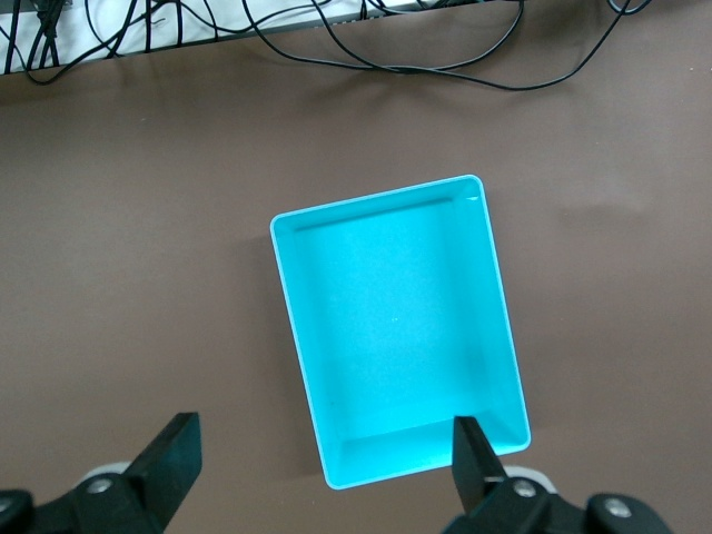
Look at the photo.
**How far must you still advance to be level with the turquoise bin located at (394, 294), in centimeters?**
41.8 centimeters.

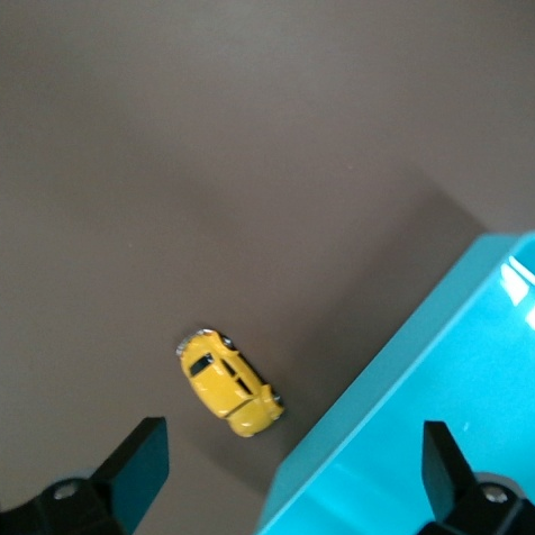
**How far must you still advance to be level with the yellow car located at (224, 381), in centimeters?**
20.2 centimeters.

